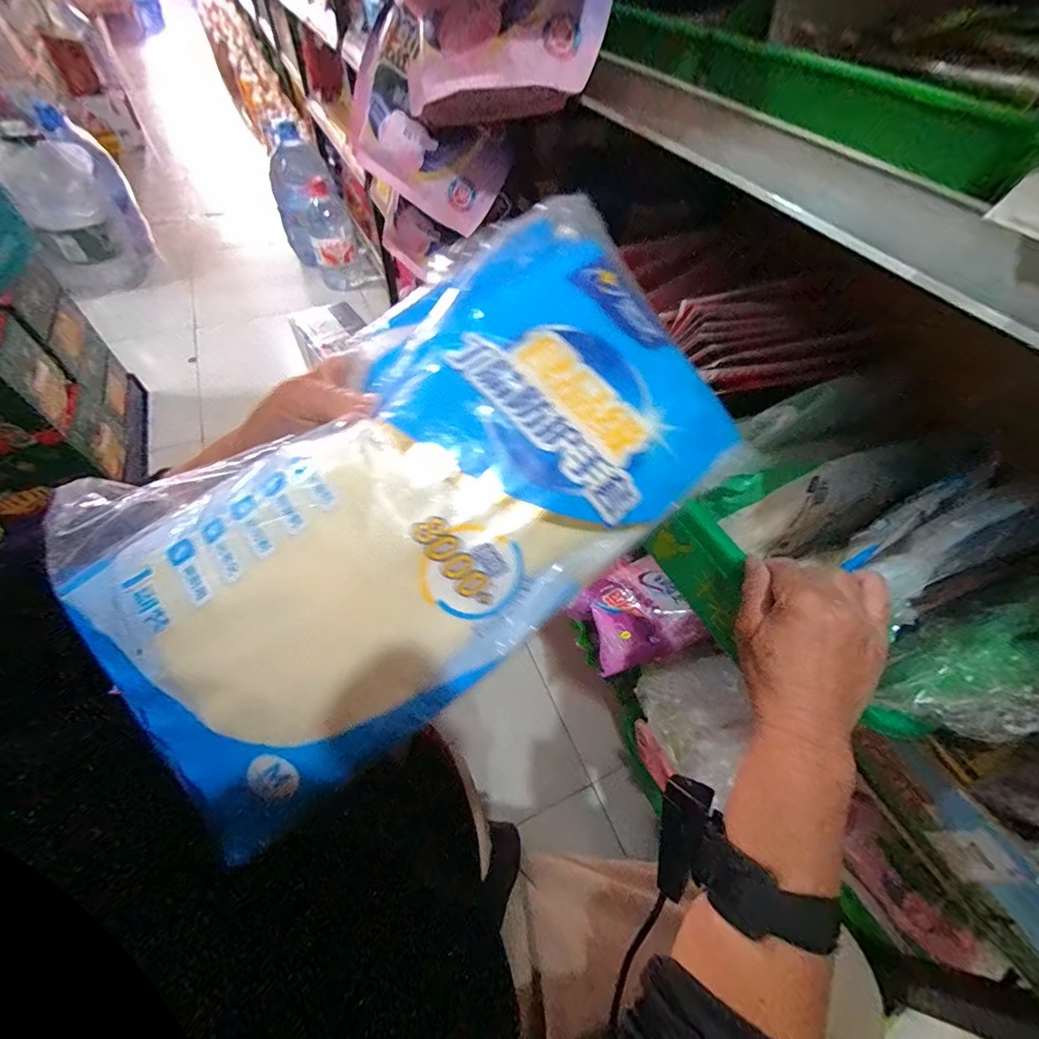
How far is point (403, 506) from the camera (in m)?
0.22
